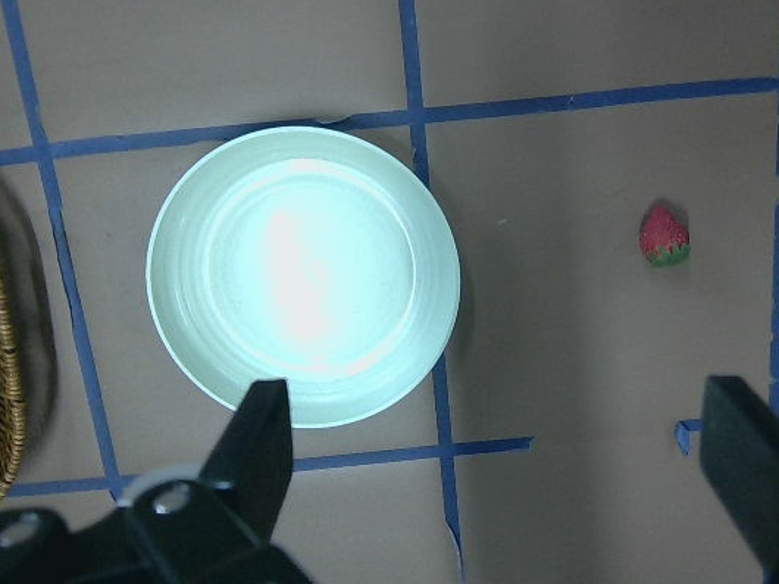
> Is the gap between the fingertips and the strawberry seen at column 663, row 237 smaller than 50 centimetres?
Yes
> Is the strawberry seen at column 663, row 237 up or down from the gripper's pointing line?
down
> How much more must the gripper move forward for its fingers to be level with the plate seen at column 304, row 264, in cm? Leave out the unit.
29.0
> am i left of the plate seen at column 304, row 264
No
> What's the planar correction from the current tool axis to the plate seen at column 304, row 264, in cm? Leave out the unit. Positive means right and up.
-11.1, -4.5
